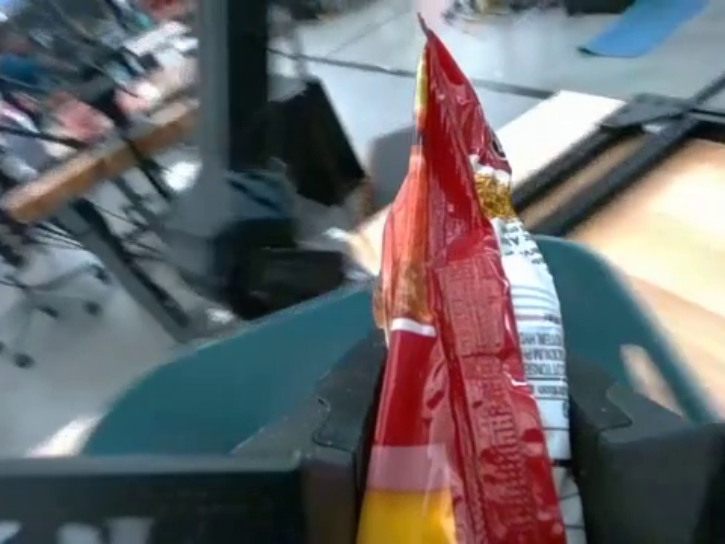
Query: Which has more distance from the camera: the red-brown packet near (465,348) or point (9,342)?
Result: point (9,342)
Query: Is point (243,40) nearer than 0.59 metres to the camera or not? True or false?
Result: true
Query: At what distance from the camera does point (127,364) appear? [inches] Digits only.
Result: 66
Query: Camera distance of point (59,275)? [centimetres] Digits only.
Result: 237
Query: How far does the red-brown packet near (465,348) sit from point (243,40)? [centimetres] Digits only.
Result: 26
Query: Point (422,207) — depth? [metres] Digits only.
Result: 0.08
